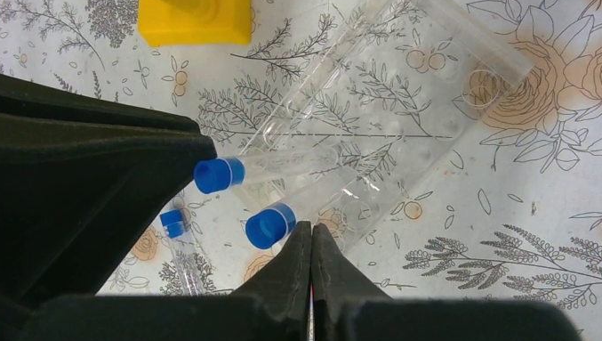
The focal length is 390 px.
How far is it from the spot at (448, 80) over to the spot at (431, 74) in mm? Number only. 9
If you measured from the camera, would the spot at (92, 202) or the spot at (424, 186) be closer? spot at (92, 202)
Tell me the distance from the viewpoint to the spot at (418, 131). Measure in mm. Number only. 196
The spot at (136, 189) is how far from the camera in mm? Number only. 130
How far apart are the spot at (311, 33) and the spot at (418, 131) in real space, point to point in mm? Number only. 82
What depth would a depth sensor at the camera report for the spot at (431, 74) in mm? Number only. 193
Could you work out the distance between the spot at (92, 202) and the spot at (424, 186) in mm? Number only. 149
